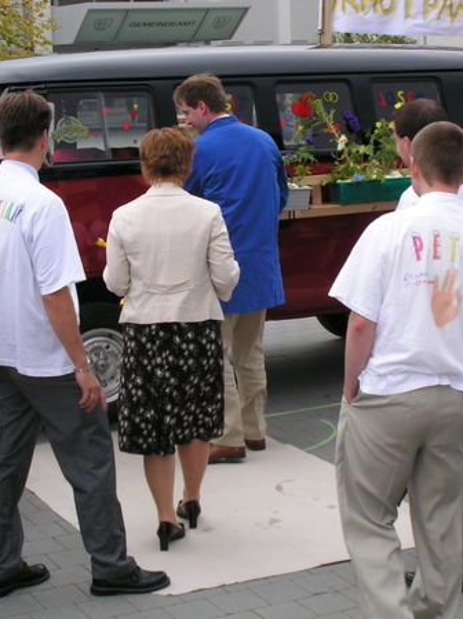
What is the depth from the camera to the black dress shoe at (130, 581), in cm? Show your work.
Opposite edges: (90, 585), (169, 579)
Physical span across the view ≈ 28.3 cm
Span in pixels = sqrt((169 - 90)^2 + (585 - 579)^2) = 79 px
Focal length ≈ 1430 px
Distance from the camera = focal length * physical span / span in pixels = 1430 * 28.3 / 79 = 512.3 cm
